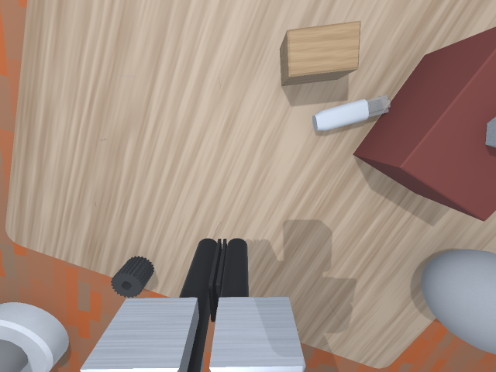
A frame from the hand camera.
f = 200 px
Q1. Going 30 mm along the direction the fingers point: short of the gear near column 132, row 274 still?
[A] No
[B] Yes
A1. [B]

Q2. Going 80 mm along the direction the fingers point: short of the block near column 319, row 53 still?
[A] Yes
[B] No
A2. [B]

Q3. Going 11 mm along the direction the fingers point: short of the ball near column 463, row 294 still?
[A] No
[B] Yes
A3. [B]

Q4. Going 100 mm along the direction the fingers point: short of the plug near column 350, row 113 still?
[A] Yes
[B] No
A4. [B]

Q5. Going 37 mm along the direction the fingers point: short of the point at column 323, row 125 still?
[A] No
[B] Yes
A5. [B]

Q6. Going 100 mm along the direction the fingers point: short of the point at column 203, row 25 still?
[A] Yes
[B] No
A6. [B]

